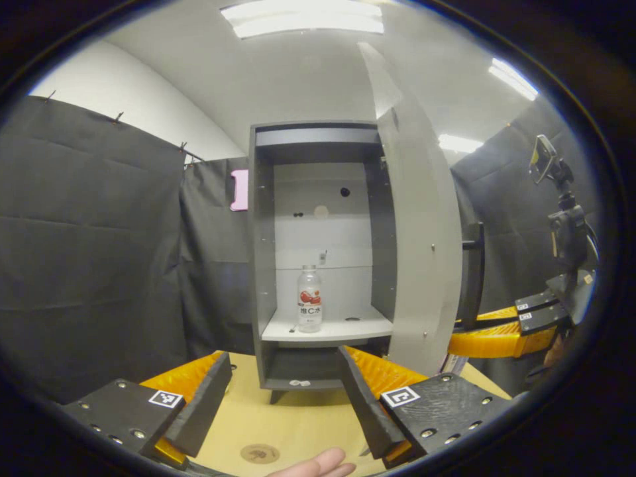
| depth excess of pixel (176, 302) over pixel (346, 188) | 174 millimetres |
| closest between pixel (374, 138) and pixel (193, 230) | pixel (374, 138) |
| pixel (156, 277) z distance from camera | 921 millimetres |
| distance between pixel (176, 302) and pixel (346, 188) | 1195 millimetres |
